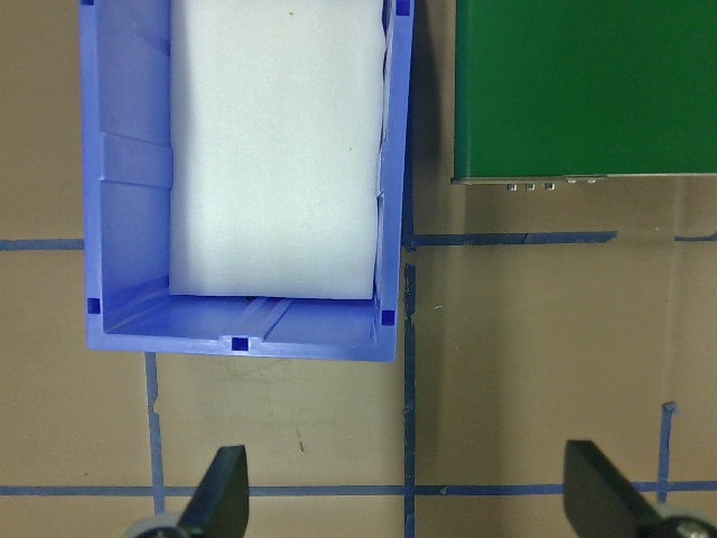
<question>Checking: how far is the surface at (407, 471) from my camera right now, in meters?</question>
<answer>0.49 m.</answer>
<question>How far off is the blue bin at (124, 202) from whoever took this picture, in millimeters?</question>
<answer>357 mm.</answer>
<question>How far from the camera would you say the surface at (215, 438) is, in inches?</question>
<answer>19 in.</answer>
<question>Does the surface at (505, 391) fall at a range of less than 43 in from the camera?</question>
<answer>Yes.</answer>
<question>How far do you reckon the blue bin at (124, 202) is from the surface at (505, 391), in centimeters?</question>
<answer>35 cm.</answer>
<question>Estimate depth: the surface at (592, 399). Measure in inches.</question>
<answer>19 in.</answer>
